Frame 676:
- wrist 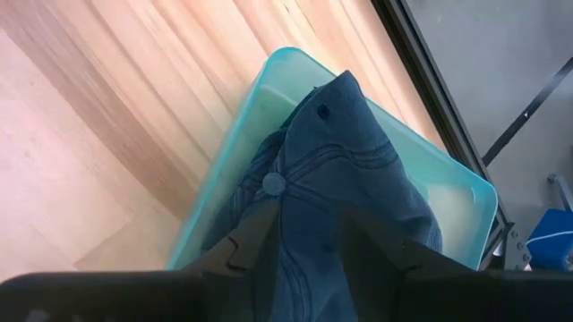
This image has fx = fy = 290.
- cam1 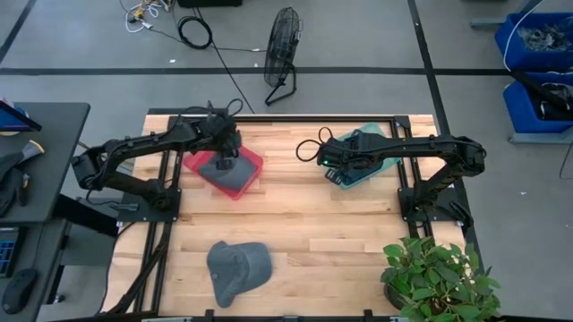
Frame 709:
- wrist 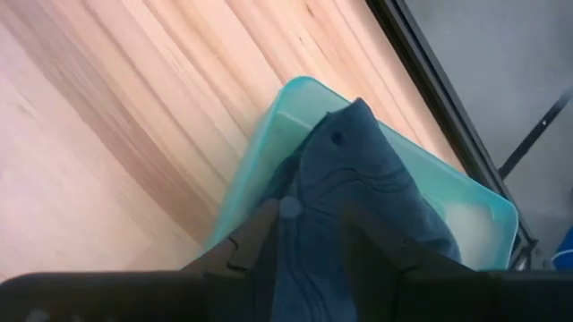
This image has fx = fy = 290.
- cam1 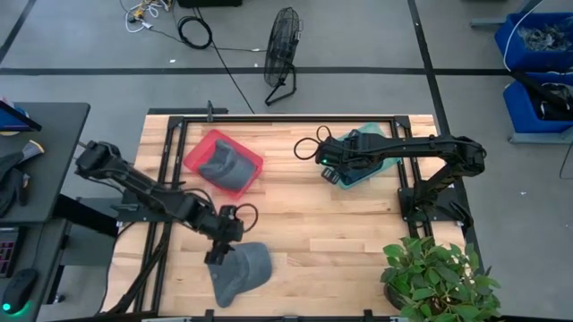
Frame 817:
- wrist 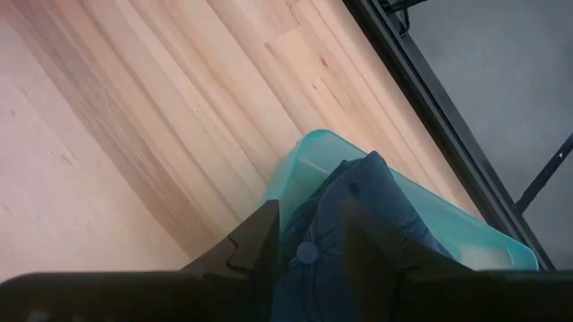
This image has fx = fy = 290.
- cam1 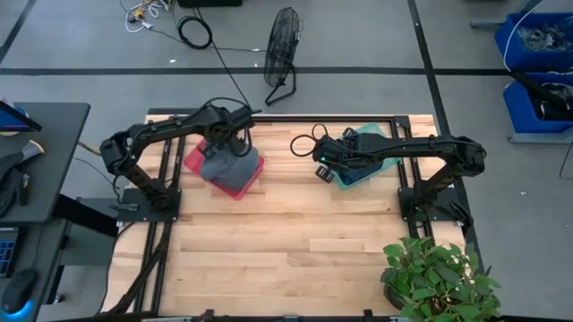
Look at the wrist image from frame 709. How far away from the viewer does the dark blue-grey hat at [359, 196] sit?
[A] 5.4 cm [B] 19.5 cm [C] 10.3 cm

[B]

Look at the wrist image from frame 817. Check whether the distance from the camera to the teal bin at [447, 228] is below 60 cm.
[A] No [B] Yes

[B]

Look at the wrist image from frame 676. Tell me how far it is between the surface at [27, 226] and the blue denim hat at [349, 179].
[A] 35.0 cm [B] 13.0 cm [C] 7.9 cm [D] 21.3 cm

[D]

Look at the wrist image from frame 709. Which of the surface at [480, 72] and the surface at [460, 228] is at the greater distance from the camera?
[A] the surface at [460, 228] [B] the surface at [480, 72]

[B]

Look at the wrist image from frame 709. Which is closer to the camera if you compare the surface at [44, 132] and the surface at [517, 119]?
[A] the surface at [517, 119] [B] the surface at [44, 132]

[B]

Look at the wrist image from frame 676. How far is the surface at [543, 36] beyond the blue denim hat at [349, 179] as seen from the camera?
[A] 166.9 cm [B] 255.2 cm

[A]

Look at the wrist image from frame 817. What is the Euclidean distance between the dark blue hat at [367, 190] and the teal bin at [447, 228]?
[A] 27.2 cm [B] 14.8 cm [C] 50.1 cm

[B]

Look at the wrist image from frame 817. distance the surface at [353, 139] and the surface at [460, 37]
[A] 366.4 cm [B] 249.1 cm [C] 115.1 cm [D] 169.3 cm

[D]

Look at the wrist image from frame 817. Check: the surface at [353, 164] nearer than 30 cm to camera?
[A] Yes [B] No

[A]

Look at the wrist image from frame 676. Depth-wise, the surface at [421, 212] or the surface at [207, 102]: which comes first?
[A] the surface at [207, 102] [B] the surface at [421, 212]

[B]

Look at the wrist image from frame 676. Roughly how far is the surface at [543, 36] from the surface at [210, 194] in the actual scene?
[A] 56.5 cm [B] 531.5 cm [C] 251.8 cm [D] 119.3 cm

[C]

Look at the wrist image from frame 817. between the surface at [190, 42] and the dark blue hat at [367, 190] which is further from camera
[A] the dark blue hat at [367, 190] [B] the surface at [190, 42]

[B]

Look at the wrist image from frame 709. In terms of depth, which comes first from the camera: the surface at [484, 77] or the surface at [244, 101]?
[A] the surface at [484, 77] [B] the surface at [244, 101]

[B]

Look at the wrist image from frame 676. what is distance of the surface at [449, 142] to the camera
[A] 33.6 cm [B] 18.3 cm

[A]

